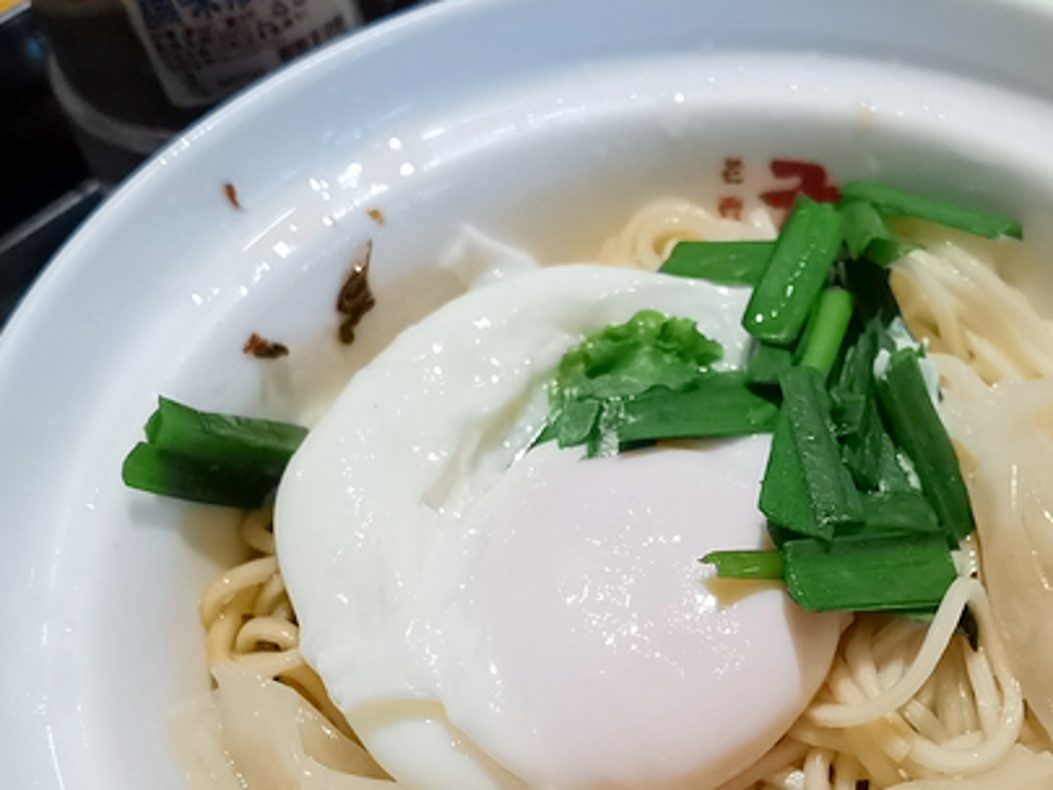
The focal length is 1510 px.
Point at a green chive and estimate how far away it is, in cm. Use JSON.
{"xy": [929, 209], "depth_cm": 22.1}
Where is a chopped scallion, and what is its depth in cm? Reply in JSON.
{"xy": [924, 440], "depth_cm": 20.7}
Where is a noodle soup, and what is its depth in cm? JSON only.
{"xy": [744, 752], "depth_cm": 19.7}
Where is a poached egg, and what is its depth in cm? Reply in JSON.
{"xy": [536, 567], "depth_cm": 19.7}
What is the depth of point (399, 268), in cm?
22.6
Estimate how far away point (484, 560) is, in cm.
19.7
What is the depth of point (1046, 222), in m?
0.22
